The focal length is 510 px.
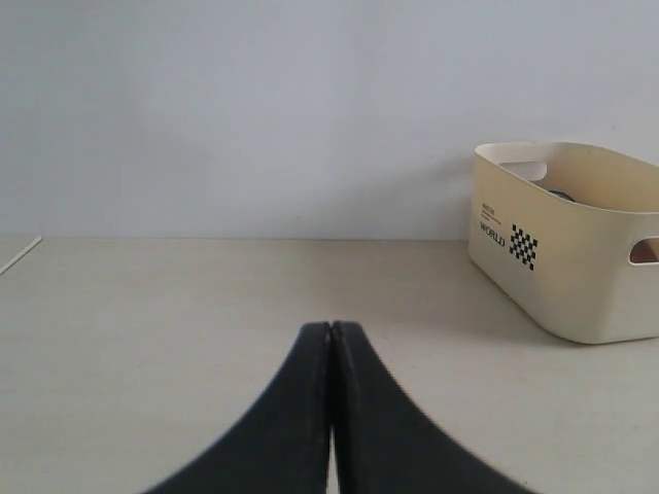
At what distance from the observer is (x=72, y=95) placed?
0.588 meters

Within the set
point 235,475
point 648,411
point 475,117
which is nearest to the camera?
point 235,475

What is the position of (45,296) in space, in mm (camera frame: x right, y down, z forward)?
(-295, 76, 536)

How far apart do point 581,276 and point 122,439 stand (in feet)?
1.305

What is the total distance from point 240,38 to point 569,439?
495 millimetres

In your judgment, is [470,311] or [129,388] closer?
[129,388]

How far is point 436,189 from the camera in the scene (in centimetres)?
65.7

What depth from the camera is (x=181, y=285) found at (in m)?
0.564

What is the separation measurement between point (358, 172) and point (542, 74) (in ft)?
0.795

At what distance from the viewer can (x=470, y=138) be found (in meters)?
0.629

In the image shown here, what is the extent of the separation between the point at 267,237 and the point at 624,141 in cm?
46.9

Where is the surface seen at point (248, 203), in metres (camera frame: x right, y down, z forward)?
(-0.102, -0.027, 0.656)

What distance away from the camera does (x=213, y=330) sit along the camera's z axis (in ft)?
1.598

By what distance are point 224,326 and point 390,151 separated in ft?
0.970

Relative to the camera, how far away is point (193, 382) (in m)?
0.422

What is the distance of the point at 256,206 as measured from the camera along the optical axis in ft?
2.157

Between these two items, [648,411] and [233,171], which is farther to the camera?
[233,171]

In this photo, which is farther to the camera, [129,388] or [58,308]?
[58,308]

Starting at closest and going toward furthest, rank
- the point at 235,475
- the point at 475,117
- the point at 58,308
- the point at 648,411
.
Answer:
the point at 235,475 < the point at 648,411 < the point at 58,308 < the point at 475,117

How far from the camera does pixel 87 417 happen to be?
0.383 m

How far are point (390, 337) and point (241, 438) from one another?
0.428 metres

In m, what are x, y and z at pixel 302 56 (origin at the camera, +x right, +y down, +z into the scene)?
(-0.029, -0.191, 0.578)

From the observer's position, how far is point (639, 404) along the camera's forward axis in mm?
406
